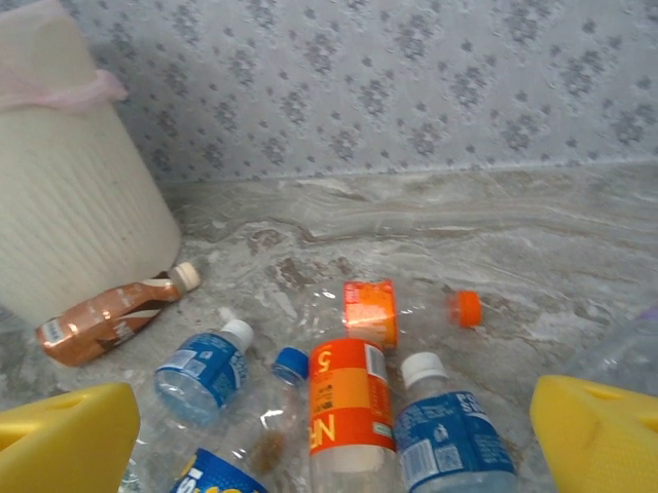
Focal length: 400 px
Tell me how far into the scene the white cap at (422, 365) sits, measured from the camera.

0.284 metres.

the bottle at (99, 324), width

0.055 metres.

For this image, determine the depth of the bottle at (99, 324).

0.405 metres.

